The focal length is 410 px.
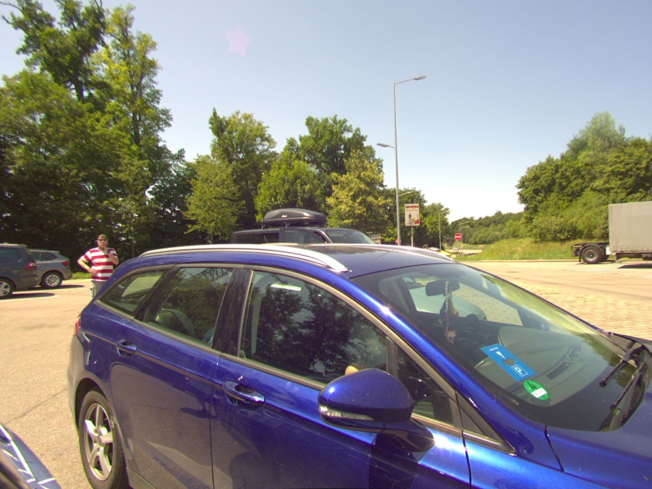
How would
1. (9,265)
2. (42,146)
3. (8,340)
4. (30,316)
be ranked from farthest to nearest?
1. (42,146)
2. (9,265)
3. (30,316)
4. (8,340)

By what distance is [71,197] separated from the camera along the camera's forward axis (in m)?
26.4

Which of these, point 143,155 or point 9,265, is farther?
point 143,155

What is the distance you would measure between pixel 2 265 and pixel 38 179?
16.2 metres

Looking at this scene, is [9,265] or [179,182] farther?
[179,182]

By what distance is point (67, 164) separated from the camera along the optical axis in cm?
2609

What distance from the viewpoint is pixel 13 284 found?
1319 centimetres

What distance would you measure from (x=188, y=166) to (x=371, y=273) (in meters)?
49.2

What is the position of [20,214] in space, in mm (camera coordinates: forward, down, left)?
(25946, -1794, 19091)

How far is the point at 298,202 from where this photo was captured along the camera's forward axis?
3481 cm

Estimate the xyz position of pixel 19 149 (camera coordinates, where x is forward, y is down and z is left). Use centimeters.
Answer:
(2387, -530, 1763)

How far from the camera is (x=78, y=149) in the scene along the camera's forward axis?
96.6ft

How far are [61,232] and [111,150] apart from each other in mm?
7436

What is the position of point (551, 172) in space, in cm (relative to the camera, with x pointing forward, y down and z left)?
(4500, -781, -2541)

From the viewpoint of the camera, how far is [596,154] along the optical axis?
43.9m

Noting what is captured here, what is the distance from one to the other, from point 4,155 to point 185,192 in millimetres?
15392

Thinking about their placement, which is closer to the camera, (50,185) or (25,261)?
(25,261)

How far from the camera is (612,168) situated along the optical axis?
36.3 meters

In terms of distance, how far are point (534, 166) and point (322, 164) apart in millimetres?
33916

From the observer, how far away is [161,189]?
39057mm

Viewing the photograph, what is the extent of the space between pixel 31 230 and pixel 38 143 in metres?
5.72

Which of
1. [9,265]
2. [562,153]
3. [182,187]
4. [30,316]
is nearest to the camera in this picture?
[30,316]

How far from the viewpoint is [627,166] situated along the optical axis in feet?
116
